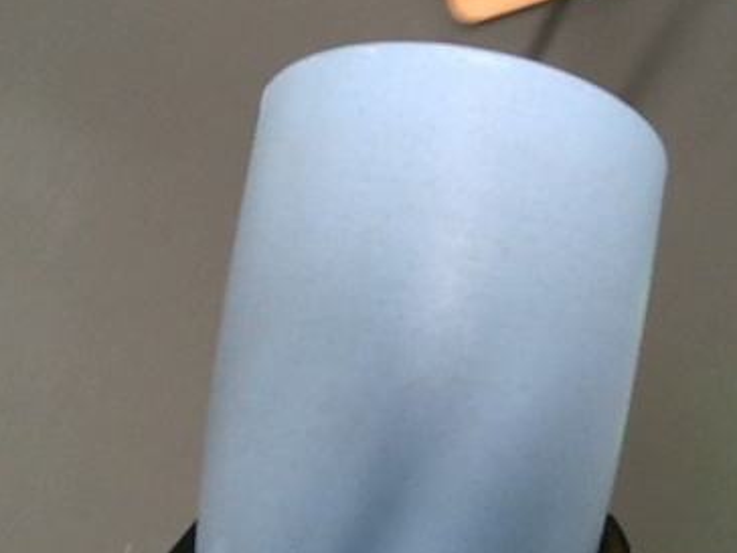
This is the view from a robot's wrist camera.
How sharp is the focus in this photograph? Soft and slightly blurry.
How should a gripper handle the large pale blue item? It should hold the item by its opposite sides with gentle, even pressure to avoid deforming it.
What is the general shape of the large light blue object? It is roughly cylindrical, with a rounded upper edge.
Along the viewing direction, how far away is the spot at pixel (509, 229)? approx. 10.8 cm
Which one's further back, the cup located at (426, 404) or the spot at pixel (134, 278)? the spot at pixel (134, 278)
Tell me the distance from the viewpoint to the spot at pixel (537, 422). approx. 10.9 cm
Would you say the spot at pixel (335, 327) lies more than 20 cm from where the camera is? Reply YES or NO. NO
